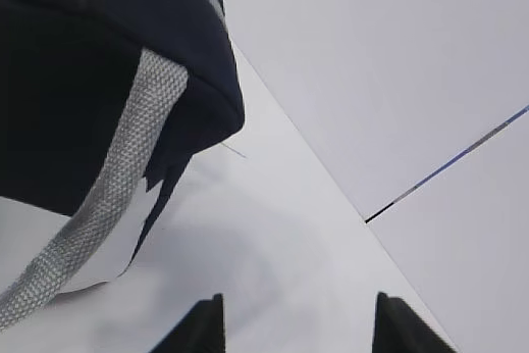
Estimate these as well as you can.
1. Do you need to move left to be aligned with the bag seen at (x=67, y=92)? Answer yes or no.
Yes.
2. How far from the camera would you say the bag seen at (x=67, y=92) is? [centimeters]
18.5
